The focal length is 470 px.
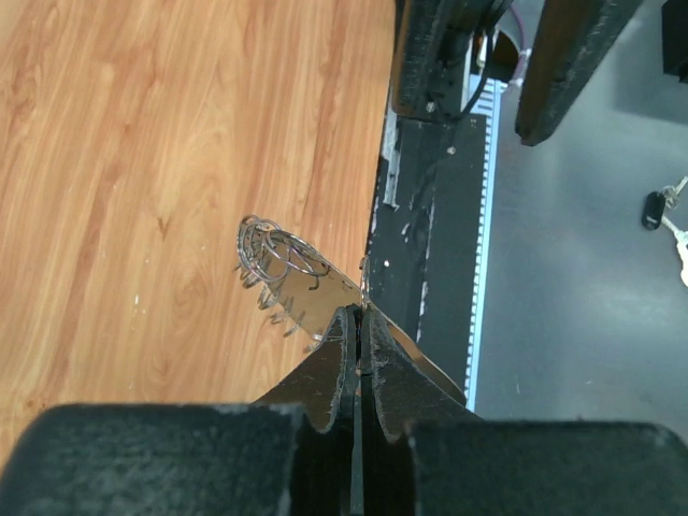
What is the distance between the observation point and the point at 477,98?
1.591ft

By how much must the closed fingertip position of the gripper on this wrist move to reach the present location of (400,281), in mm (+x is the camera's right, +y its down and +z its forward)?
(54, 5, 330)

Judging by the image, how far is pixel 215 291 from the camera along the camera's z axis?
1.503ft

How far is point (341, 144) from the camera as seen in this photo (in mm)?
504

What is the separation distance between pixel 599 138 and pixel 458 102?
0.18 m

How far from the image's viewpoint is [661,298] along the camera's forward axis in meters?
0.51

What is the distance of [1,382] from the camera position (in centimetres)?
42.1

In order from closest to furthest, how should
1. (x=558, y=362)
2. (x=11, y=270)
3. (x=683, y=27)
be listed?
(x=11, y=270)
(x=558, y=362)
(x=683, y=27)

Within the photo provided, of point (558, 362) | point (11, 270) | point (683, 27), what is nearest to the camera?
point (11, 270)

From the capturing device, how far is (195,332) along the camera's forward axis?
1.471 ft

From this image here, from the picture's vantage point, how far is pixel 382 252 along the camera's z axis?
0.48m

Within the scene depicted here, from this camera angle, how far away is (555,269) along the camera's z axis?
0.50 meters

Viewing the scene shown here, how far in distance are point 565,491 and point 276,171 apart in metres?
0.48

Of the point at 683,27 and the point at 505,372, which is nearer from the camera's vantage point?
the point at 505,372

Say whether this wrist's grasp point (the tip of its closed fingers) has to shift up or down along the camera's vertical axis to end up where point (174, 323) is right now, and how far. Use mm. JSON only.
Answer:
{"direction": "down", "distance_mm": 43}

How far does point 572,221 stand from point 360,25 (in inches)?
13.07

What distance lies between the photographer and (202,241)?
467mm

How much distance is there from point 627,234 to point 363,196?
1.017 feet

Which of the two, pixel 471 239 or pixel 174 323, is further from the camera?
pixel 471 239

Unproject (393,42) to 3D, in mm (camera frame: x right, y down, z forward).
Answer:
(58, -250, 538)

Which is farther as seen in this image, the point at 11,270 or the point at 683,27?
the point at 683,27

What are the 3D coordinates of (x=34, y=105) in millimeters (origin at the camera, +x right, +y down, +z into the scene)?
(-308, -152, 474)

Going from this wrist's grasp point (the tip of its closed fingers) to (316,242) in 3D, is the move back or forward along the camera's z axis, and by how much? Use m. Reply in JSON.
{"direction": "forward", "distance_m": 0.330}

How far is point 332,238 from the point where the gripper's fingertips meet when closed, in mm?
336

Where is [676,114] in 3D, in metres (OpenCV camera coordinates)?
(0.419, -0.181, 0.564)

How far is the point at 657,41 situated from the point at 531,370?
1.518 ft

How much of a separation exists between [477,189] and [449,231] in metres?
0.06
